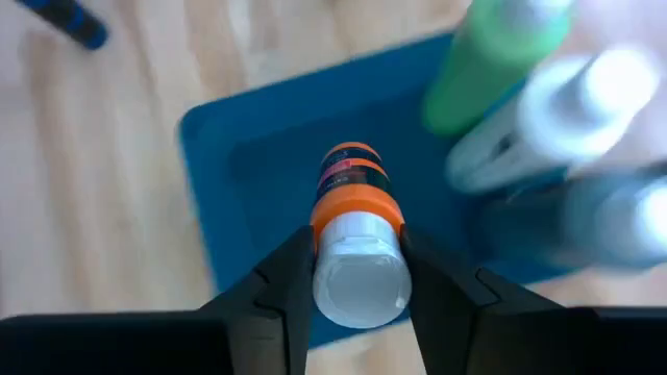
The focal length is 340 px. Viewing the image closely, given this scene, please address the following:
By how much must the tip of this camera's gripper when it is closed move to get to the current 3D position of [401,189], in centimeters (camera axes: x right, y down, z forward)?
(5.0, -1.5, 18.8)

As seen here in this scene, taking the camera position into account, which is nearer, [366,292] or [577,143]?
[366,292]

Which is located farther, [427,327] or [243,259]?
[243,259]

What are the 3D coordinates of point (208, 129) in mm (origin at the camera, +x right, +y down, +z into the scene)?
(-102, -45, 280)

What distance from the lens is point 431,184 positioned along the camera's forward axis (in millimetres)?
296

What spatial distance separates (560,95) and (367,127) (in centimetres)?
17.3

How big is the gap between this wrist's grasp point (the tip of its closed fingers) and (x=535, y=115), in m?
0.113

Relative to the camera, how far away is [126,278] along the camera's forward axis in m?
0.297

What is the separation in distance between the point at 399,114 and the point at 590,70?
0.581ft

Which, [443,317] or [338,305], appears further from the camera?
[338,305]

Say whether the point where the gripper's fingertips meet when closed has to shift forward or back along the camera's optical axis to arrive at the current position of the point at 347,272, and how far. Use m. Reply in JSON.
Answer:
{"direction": "back", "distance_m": 0.019}

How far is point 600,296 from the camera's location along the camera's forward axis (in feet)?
0.903

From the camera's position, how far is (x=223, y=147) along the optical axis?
0.306 metres

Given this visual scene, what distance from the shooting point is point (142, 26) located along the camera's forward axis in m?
0.334

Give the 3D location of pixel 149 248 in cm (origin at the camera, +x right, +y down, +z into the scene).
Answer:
(-16.2, 5.7, 30.0)

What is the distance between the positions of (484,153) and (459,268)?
0.157 metres

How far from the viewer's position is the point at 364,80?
0.931 feet

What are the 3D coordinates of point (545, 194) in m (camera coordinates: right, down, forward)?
(0.111, 0.005, 0.175)

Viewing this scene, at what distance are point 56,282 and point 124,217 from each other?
0.081 m

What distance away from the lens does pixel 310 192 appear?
30.1 centimetres

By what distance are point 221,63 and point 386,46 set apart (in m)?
0.158

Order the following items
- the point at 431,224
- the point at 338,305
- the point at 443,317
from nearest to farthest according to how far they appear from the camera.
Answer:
1. the point at 443,317
2. the point at 338,305
3. the point at 431,224

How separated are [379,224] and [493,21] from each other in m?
0.131

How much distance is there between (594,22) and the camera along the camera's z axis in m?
0.311

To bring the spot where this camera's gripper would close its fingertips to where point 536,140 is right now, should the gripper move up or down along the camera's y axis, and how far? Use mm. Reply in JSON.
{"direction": "up", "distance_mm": 40}

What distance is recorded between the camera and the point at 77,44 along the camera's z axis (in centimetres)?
33.4

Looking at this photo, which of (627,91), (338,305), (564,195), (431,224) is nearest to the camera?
(338,305)
